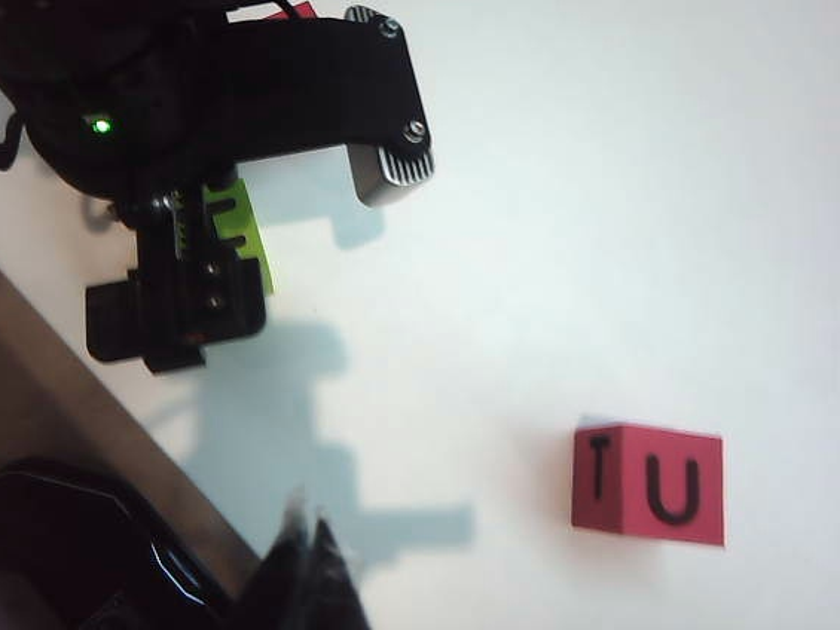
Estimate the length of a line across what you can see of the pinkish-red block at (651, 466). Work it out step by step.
True size ≈ 4.8 cm
Endpoints: (644, 534), (656, 428)
Apparent size = sqrt((656 - 644)^2 + (534 - 428)^2) = 107 px
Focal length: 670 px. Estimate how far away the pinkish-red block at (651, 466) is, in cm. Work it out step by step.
Depth = focal length * true size / apparent size = 670 * 4.8 / 107 = 30.1 cm
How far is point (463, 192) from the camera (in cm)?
39.9
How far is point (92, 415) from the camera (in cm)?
103.0
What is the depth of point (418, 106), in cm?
22.4
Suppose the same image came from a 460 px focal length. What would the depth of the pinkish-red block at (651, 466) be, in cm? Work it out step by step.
Depth = focal length * true size / apparent size = 460 * 4.8 / 107 = 20.6 cm
